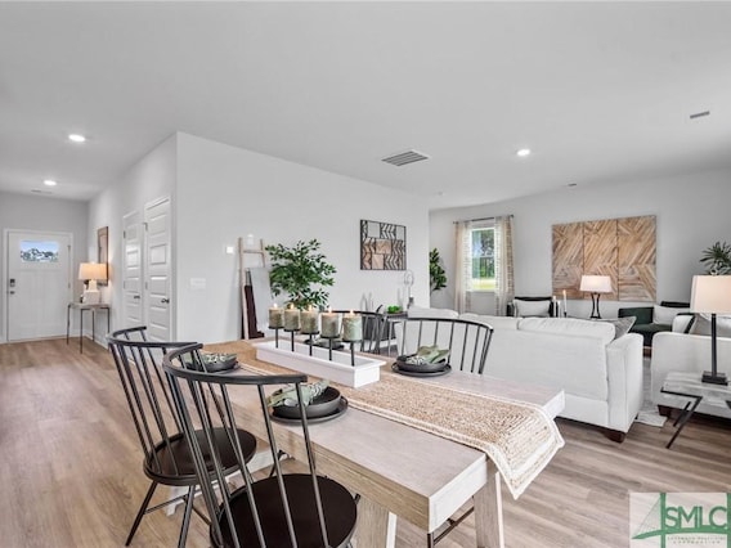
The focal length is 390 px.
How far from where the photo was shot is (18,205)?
22.1 ft

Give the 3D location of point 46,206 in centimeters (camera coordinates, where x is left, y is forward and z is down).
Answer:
(590, 703, -125)

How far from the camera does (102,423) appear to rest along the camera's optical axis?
9.73ft

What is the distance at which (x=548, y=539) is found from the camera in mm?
1721

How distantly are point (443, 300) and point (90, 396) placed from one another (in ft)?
22.2

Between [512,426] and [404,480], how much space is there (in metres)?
0.43

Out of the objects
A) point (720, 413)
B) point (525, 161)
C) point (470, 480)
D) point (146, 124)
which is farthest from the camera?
point (525, 161)

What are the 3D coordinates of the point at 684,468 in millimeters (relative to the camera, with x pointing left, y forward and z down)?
(-1848, 2360, 1134)

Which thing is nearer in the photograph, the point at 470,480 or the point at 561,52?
the point at 470,480

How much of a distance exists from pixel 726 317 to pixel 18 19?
536cm

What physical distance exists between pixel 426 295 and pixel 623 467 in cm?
505

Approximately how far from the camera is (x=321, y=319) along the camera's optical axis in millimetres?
1606

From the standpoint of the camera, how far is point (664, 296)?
610 centimetres

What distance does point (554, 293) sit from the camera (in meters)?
7.13

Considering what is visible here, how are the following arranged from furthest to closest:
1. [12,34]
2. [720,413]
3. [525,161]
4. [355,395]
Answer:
[525,161]
[720,413]
[12,34]
[355,395]

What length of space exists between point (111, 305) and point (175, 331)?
2.84 m

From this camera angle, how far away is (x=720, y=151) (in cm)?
486

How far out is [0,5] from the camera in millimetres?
2103

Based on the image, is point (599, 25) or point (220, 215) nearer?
point (599, 25)

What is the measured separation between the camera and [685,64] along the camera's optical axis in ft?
9.44

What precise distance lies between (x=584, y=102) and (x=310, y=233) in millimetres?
3317

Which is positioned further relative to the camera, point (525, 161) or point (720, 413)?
point (525, 161)

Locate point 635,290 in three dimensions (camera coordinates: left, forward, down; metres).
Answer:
(-4.21, 6.33, 0.25)
